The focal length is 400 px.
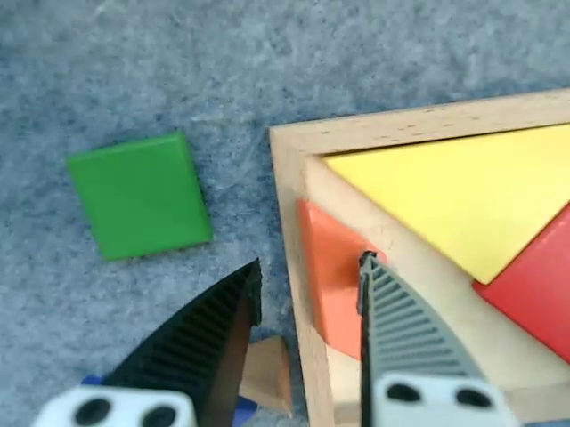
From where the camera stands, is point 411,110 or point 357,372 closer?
point 411,110

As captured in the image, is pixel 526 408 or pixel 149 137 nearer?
pixel 149 137

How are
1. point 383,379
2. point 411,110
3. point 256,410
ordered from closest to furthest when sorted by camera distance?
point 383,379
point 411,110
point 256,410

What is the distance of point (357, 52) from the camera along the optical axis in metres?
0.120

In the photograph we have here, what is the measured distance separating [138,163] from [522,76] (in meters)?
0.118

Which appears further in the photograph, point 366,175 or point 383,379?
point 366,175

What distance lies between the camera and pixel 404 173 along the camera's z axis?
121 millimetres

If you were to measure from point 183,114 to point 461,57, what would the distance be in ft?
0.281

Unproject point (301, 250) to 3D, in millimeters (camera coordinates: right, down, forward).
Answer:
(5, 12, 131)

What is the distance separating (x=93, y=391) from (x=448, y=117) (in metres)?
0.111

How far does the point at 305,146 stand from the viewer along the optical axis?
0.120 meters

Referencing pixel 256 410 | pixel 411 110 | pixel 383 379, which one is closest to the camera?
pixel 383 379

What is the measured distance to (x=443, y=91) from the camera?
12.3 cm

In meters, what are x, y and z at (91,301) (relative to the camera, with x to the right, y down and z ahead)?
(-0.069, 0.031, 0.144)

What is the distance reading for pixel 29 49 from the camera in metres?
0.119

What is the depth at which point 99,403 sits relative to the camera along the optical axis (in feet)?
0.243

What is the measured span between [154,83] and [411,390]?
0.107m

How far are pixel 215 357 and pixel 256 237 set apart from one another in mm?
53

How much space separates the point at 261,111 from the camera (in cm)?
12.5

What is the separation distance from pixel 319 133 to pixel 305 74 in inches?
0.75

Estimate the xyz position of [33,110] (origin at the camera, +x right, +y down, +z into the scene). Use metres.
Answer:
(-0.078, -0.032, 0.125)

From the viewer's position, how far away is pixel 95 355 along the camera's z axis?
151 mm

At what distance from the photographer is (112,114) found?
0.410 ft
